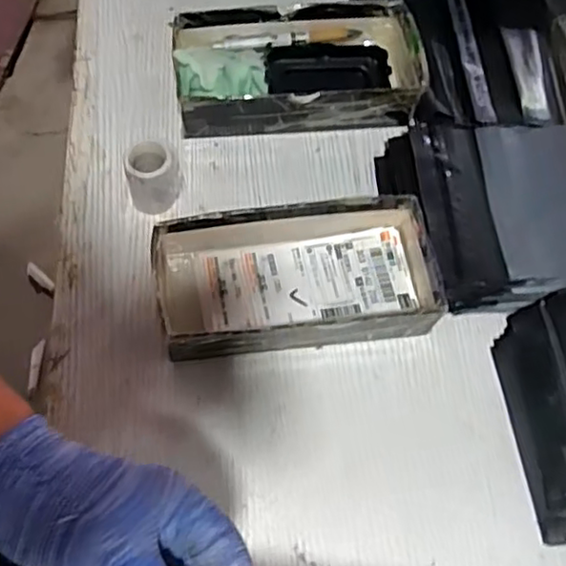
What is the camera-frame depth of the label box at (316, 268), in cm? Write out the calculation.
Edge pixels: (155, 294), (435, 263)
Real size across the view: about 22.8 cm
Size in pixels = sqrt((435 - 155)^2 + (294 - 263)^2) = 282 px
Focal length: about 660 px
Depth = focal length * real size / size in pixels = 660 * 22.8 / 282 = 53.4 cm
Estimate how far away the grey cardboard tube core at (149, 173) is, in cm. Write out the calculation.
Edge pixels: (153, 140), (153, 215)
Real size across the view: about 6.5 cm
Size in pixels = 215 - 140 = 75 px
Depth = focal length * real size / size in pixels = 660 * 6.5 / 75 = 57.2 cm
